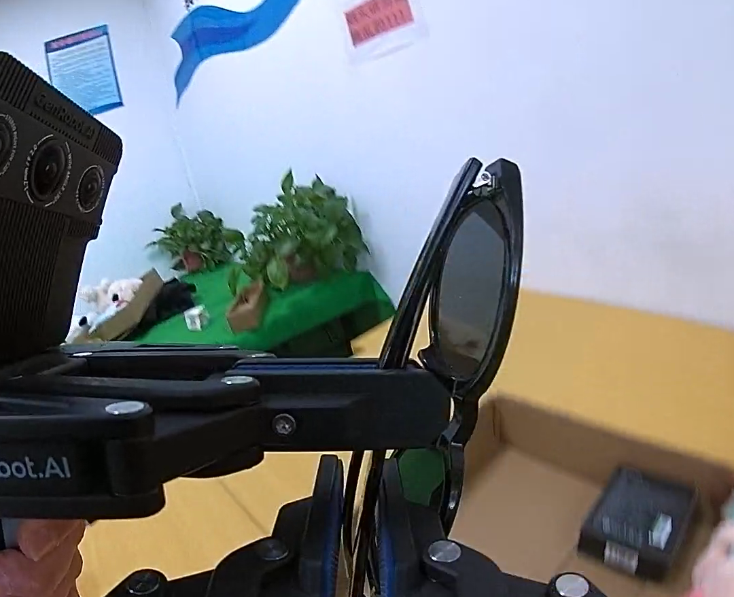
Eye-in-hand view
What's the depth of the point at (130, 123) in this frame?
1938 mm
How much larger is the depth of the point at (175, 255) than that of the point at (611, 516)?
1762 mm
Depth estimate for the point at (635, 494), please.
314 mm
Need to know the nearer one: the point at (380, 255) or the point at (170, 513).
the point at (170, 513)
